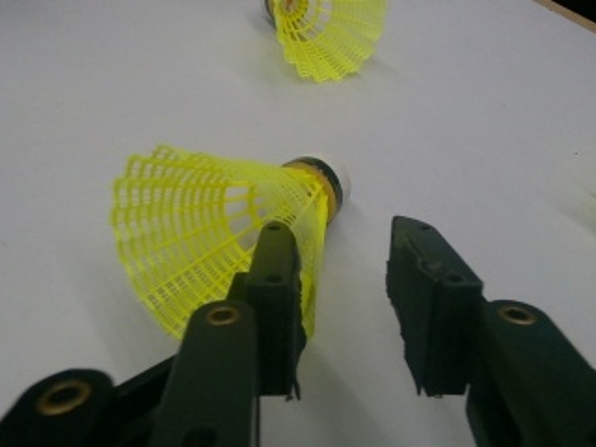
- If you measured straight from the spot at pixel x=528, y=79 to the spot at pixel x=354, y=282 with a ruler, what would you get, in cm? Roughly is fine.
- It comes to 22 cm.
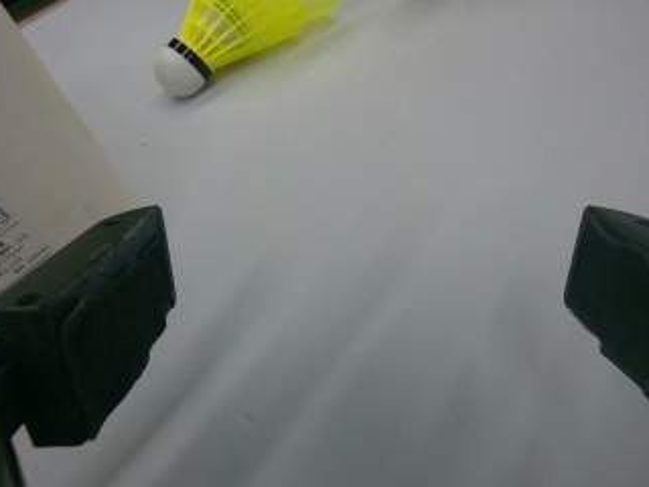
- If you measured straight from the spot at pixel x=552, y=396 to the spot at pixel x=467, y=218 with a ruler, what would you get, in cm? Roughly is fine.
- It comes to 7 cm.
